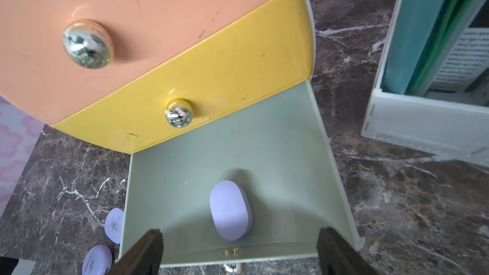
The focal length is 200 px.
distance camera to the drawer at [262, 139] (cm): 25.1
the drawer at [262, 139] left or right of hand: right
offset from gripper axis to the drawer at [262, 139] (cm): right 3.1 and down 3.7
